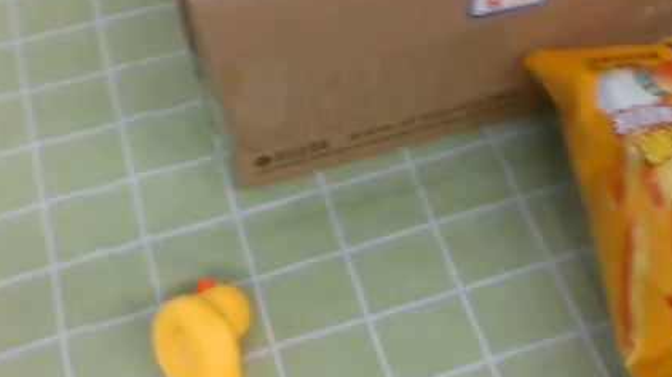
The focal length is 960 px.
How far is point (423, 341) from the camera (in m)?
0.467
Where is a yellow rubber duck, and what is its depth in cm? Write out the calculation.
Pixel: (197, 328)
Edges: (154, 330), (239, 345)
Size in the image = √((239 − 154)² + (345 − 330)²) = 86 px
Actual size ≈ 4.1 cm
Distance from the camera = focal length × actual size ÷ size in the image = 960 × 4.1 ÷ 86 = 45.8 cm
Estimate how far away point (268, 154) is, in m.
0.490
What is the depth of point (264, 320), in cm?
47.7
